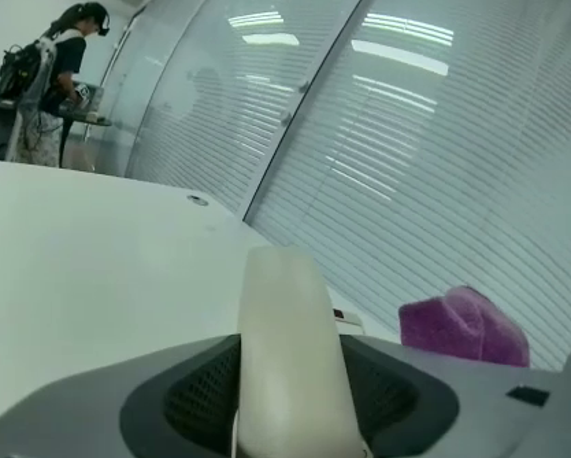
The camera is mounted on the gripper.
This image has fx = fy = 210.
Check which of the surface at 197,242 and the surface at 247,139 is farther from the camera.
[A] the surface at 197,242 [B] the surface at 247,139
[B]
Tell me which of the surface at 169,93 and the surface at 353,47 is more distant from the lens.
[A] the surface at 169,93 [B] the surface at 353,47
[A]
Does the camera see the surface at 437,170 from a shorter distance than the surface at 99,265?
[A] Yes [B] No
[B]
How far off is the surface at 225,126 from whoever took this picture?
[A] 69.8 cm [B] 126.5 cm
[A]
